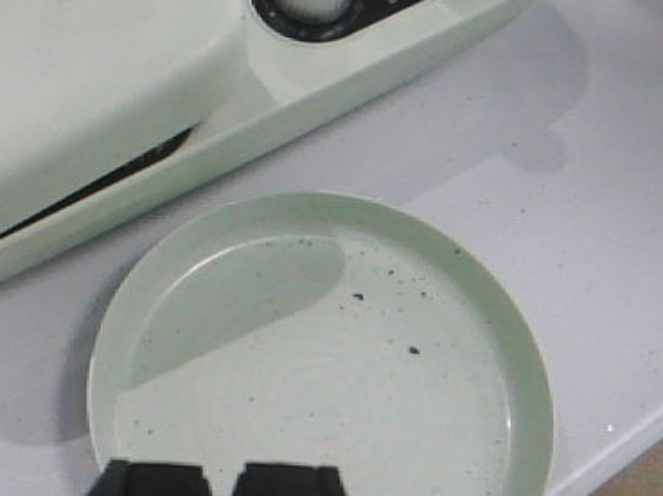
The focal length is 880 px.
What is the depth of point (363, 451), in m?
0.358
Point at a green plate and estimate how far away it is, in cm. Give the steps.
Position in the image: (313, 329)
Endpoints: (128, 278), (545, 478)
Apparent size = √((545 - 128)² + (478 - 278)²) = 462 px
Physical size ≈ 18.3 cm
Depth = focal length · physical size / apparent size = 880 · 18.3 / 462 = 34.9 cm
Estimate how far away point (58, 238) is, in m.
0.341
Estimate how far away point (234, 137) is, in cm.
35.6
